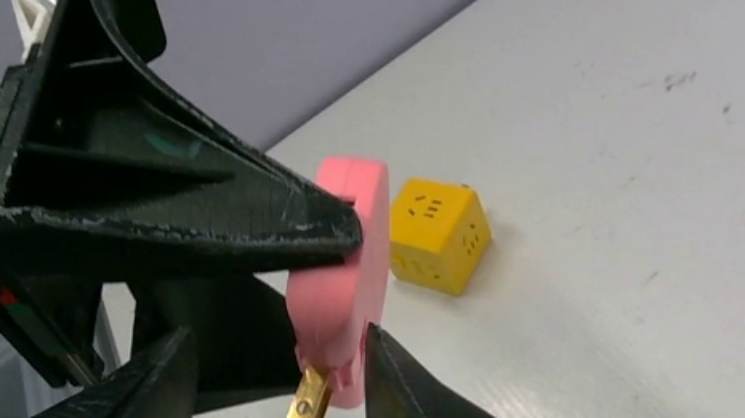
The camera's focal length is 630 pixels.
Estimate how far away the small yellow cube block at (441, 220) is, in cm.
47.0
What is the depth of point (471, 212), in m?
0.452
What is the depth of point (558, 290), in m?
0.442
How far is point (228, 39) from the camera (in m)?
0.600
